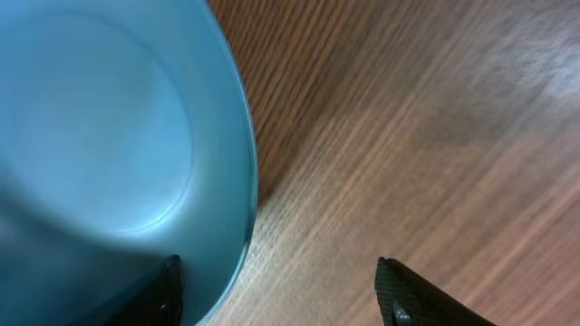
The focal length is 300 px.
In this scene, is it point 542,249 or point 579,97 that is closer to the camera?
point 579,97

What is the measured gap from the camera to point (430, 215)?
0.471ft

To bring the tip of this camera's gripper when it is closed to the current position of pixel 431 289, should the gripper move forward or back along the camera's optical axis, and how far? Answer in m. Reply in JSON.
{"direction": "back", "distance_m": 0.025}

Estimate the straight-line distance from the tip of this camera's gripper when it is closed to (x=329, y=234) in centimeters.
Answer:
6.3

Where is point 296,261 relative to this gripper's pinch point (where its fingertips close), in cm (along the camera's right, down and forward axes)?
(0.5, 2.0, 6.6)

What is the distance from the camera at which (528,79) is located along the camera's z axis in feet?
0.397

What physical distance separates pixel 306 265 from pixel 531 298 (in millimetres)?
115

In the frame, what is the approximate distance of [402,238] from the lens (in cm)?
14.9

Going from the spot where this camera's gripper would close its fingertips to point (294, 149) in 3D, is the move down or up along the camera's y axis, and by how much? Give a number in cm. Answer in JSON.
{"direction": "up", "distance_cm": 4.1}

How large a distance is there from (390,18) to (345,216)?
0.093m

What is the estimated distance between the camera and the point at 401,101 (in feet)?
0.428

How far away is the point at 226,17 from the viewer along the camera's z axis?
0.130 meters

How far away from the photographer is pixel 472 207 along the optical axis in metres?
0.139

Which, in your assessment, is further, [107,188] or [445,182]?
[107,188]

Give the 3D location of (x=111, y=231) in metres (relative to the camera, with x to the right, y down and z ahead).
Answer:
(-0.100, 0.040, 0.167)

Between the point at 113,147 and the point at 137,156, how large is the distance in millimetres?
13

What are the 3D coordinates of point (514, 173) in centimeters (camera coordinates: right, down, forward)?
(10.3, 0.5, 13.2)

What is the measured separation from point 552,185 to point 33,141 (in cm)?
26.0

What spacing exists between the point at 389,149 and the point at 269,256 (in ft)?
0.281

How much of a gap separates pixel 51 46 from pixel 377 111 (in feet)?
0.524

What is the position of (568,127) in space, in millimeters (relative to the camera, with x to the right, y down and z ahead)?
(120, -15, 124)

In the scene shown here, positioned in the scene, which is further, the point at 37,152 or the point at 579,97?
the point at 37,152

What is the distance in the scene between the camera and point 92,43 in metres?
0.139

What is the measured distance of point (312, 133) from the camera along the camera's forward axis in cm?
14.0

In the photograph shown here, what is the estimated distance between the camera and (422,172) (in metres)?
0.138
